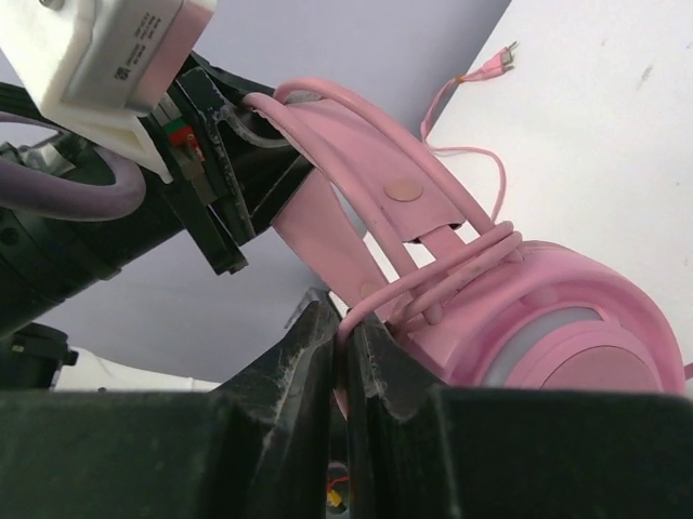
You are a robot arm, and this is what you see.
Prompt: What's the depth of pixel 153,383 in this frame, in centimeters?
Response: roughly 45.0cm

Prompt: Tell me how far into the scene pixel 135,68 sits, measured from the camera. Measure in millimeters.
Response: roughly 109mm

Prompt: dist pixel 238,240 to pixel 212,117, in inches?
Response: roughly 3.0in

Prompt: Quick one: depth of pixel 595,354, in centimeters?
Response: roughly 13.9cm

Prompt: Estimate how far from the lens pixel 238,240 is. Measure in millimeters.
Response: roughly 219mm

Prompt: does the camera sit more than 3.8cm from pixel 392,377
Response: yes

